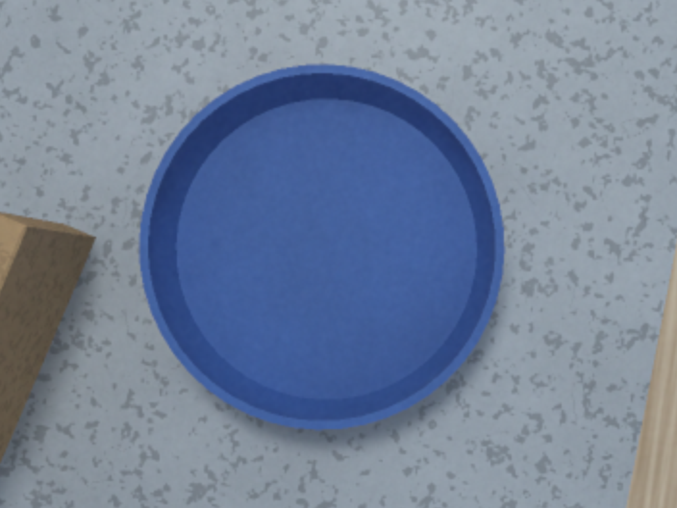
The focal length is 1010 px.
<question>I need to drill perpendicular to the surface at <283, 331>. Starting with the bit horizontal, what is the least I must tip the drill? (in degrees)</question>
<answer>90</answer>
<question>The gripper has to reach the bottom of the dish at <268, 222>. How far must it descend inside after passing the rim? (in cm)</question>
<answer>1.9</answer>
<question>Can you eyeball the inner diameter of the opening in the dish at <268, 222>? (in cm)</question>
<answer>11.1</answer>
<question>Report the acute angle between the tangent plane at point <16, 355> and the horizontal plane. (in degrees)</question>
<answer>90</answer>
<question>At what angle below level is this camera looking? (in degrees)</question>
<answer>86</answer>
